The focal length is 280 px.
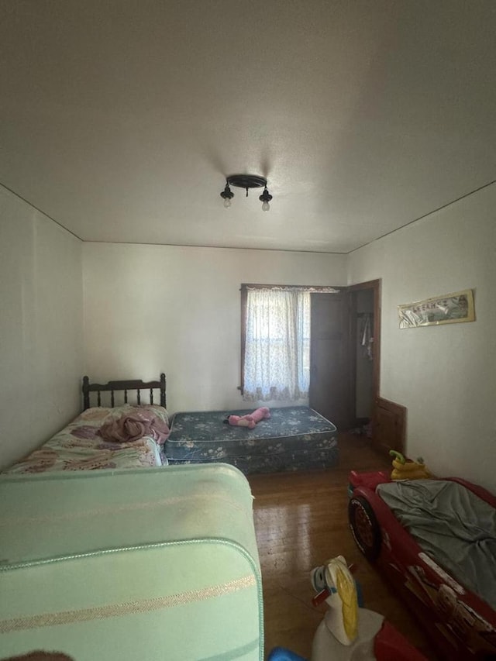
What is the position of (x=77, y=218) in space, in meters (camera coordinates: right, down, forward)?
(-1.57, -1.03, 2.54)

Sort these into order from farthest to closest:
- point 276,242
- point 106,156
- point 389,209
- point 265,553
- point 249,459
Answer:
point 276,242 > point 249,459 > point 389,209 > point 265,553 > point 106,156

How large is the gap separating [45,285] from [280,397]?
2878 millimetres

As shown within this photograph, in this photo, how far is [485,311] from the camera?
6.37 feet

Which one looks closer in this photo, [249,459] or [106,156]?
[106,156]

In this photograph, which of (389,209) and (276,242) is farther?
(276,242)

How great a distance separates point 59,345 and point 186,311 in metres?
1.39

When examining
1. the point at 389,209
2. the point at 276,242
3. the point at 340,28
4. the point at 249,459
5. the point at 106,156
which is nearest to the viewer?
the point at 340,28

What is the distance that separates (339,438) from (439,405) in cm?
164

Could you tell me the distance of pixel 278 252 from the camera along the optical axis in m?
3.69

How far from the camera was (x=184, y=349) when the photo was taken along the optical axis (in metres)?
3.51

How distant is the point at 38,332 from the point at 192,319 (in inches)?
63.6

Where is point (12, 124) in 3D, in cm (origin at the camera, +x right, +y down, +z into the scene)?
(-111, -97, 130)

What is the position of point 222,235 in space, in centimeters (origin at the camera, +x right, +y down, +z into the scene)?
(-28, -105, 306)

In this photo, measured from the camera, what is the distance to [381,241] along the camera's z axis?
10.0 feet

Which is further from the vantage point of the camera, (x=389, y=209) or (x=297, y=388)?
(x=297, y=388)

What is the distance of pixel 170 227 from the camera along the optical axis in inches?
109

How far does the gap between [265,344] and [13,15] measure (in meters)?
3.15

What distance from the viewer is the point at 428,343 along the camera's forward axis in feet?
8.00

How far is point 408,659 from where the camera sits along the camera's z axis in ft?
3.36

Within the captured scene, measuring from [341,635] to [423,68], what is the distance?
2.20m

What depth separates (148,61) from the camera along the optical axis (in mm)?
999

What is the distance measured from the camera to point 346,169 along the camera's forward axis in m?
1.68
